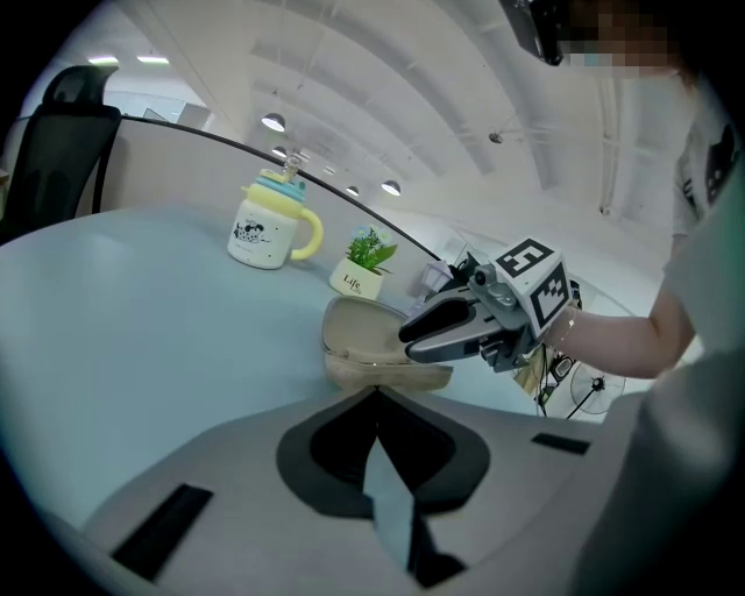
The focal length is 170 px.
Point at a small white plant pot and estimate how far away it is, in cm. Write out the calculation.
Location: (350, 279)
Opposite edges: (334, 271), (378, 292)
Size in pixels = √((378 - 334)² + (292 - 271)²) = 49 px
Real size ≈ 11.6 cm
Distance from the camera = focal length · real size / size in pixels = 170 · 11.6 / 49 = 40.2 cm
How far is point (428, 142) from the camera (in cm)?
298.5
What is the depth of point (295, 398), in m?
0.131
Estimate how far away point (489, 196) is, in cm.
317.6
